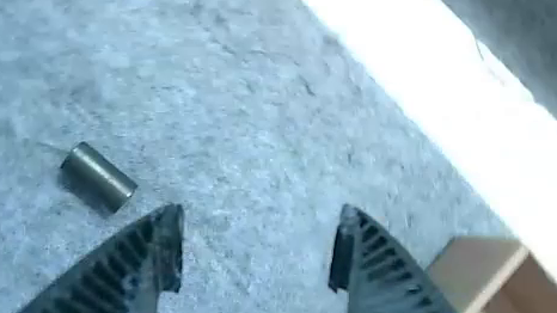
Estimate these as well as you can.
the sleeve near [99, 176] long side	3.5 cm
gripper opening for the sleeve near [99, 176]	1.5 cm
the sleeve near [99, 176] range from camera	25.4 cm
